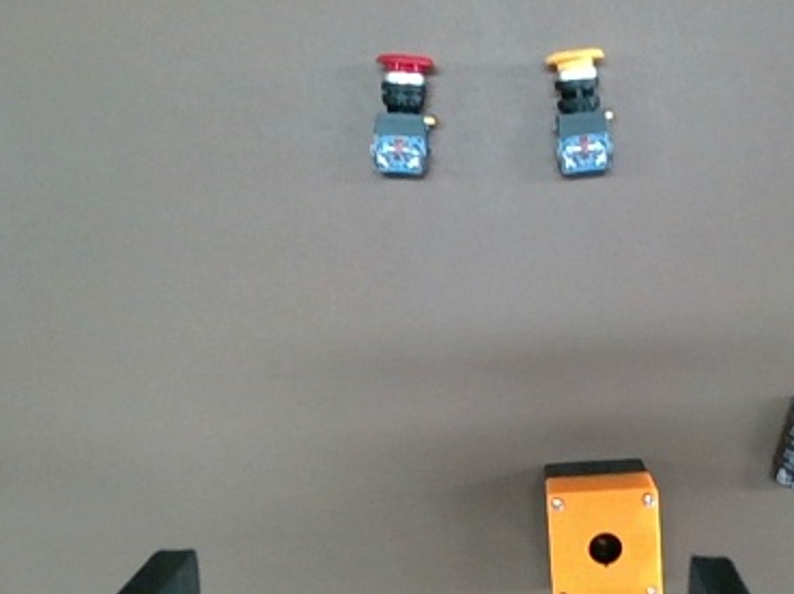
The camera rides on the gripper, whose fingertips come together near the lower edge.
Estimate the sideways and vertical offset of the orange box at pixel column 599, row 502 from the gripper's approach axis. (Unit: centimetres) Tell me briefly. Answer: You'd move 7.3cm to the right and 12.9cm down.
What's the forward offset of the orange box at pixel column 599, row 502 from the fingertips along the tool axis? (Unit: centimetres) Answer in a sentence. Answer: For the fingertips to be even with the orange box at pixel column 599, row 502, the arm must advance 35.7cm.
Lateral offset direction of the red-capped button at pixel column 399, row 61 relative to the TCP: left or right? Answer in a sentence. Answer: Relative to the gripper, the red-capped button at pixel column 399, row 61 is on the left.
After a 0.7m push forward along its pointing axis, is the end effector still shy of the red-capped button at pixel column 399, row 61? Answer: No
